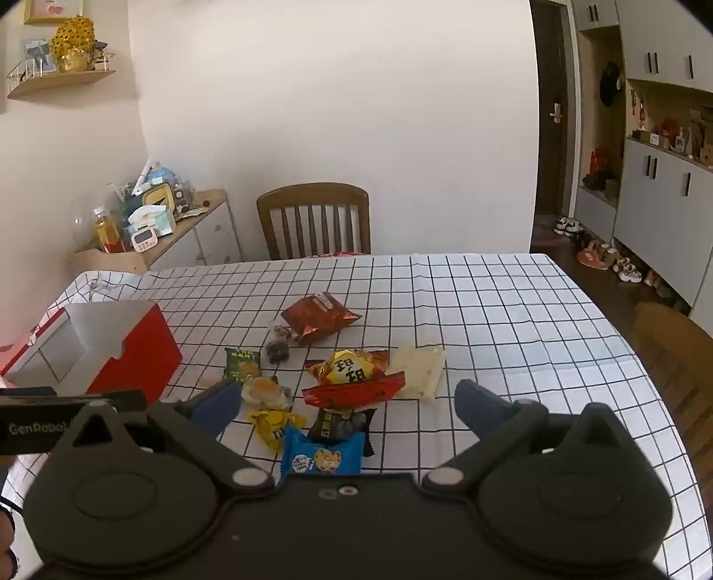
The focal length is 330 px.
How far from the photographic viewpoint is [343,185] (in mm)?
1129

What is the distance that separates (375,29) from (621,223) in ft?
7.20

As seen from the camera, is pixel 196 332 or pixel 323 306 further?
pixel 196 332

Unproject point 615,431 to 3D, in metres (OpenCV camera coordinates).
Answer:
(0.071, 0.034, 0.062)

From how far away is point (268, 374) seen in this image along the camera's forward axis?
1.440 feet

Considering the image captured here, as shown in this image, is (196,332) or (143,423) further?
(196,332)

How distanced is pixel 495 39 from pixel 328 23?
0.61 m

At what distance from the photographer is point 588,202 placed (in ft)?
7.31

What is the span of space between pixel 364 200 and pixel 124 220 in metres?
0.83

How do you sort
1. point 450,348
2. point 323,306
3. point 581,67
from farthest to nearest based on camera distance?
1. point 581,67
2. point 323,306
3. point 450,348

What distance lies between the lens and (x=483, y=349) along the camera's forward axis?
0.43 meters

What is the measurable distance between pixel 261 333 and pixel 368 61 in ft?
3.35

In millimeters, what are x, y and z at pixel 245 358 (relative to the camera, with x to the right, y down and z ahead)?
(-145, 75, 443)

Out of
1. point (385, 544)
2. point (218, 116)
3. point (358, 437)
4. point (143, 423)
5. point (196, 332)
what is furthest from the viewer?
point (218, 116)

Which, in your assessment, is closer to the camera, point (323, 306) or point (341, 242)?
point (323, 306)

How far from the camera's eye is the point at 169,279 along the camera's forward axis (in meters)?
0.73

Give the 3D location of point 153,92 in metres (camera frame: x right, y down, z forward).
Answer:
(-0.825, -0.888, 0.998)

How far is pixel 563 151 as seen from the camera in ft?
7.66

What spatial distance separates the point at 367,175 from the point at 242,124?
531 mm

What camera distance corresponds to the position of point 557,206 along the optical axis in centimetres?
262.6

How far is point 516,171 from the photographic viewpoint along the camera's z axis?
1.12 meters

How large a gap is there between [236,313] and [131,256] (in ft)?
1.49

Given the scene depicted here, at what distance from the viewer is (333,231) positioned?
1272 mm
